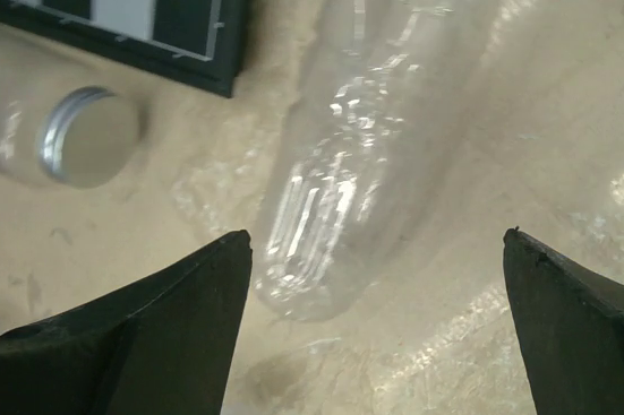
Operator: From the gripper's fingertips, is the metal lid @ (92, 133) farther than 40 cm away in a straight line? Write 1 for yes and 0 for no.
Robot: 0
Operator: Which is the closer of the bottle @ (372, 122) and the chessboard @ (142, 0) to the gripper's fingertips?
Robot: the bottle
